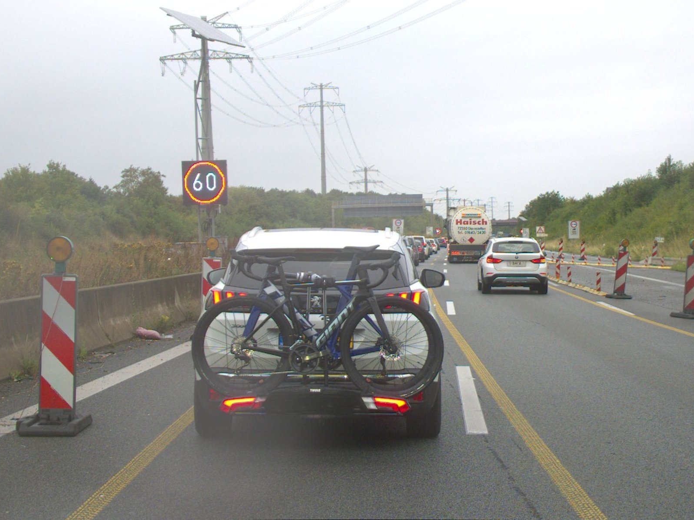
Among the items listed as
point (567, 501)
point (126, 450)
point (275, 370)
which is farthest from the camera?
point (126, 450)

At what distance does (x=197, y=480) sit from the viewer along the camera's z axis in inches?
364

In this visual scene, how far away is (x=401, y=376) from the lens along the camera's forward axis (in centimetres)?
1016

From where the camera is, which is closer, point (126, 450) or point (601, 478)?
point (601, 478)

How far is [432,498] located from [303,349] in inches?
51.8

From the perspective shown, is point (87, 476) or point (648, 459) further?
point (648, 459)

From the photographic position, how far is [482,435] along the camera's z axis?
11328 mm

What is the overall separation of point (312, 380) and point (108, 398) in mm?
4697

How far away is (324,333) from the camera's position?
10.2 m

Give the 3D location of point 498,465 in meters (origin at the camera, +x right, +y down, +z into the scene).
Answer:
(1.01, 1.36, 9.92)

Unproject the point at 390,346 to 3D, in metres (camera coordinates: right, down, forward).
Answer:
(0.29, 0.59, 10.19)

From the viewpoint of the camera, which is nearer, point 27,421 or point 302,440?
point 302,440

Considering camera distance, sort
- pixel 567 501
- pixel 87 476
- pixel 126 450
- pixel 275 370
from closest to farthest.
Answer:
pixel 567 501 < pixel 87 476 < pixel 275 370 < pixel 126 450

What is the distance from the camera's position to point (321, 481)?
31.0 ft

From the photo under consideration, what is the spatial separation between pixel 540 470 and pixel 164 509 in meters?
2.43

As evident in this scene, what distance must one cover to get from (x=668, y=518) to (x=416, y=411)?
6.68 ft

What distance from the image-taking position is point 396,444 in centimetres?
1024

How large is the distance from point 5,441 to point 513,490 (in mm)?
4006

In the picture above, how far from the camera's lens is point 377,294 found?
9625 millimetres

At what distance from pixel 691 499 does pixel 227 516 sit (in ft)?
9.05

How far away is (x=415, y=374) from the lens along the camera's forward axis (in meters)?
10.3

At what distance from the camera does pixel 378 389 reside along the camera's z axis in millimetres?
9819

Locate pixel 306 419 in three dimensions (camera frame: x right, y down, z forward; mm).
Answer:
(-255, 1015, 9502)
